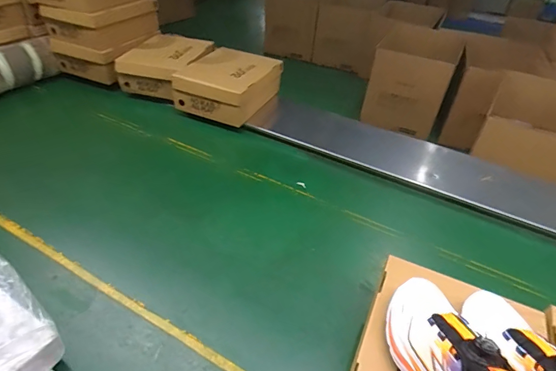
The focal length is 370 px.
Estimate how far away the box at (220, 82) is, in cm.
125.9
